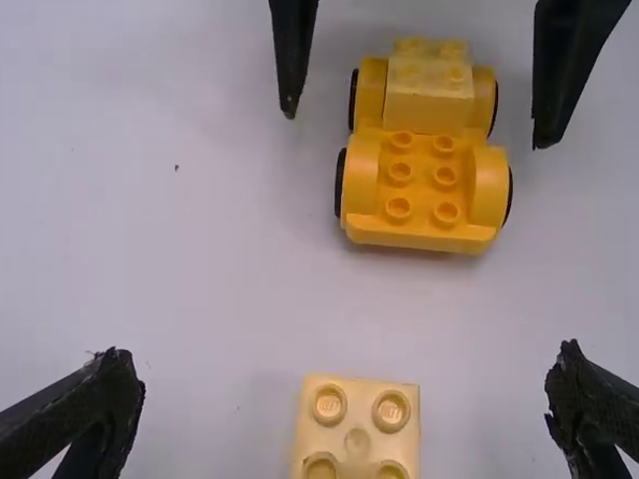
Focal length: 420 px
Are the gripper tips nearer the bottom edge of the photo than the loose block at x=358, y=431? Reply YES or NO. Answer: NO
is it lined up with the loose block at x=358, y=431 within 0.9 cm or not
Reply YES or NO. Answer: NO
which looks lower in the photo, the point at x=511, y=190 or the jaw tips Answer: the jaw tips
